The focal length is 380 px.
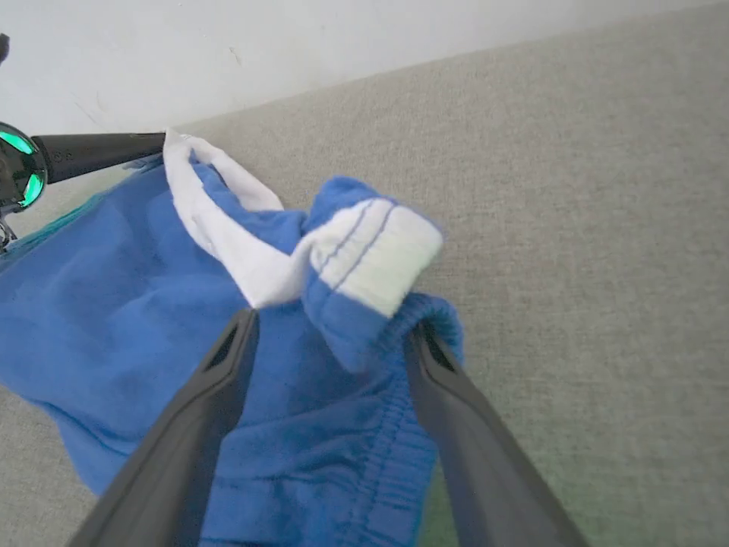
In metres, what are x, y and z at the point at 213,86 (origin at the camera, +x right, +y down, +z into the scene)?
(-0.185, -0.230, 0.443)

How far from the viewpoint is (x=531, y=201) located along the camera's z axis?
6.64 inches

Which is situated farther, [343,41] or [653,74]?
[343,41]

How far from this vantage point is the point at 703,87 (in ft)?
0.61

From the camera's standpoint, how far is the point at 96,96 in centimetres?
46.5

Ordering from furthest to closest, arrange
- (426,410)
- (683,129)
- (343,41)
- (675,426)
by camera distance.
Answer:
(343,41), (683,129), (675,426), (426,410)

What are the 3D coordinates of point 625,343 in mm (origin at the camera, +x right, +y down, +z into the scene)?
(84, 23, 127)

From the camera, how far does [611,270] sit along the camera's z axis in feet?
0.47

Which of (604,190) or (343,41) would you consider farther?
(343,41)

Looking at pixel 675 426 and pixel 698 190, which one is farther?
pixel 698 190

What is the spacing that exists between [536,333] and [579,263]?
3.5cm

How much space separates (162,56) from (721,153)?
1.647 ft

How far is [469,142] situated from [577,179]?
5.7 cm

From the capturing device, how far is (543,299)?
0.464 feet

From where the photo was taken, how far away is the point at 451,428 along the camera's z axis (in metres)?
0.07

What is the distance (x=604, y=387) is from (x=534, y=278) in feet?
0.14

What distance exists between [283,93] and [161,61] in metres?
0.15

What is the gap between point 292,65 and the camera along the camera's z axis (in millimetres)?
413

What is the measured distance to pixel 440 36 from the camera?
37.8cm

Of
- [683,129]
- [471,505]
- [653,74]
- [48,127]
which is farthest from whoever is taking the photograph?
[48,127]

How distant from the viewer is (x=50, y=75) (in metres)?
0.44

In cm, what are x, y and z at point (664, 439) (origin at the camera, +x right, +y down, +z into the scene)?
(8.5, 4.7, 11.0)

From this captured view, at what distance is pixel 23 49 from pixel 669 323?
665 millimetres
